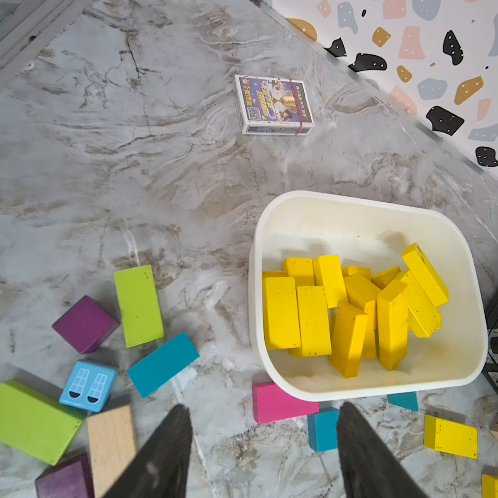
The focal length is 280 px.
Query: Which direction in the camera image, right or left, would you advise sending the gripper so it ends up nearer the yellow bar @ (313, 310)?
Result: right
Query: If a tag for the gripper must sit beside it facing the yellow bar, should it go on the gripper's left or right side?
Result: right
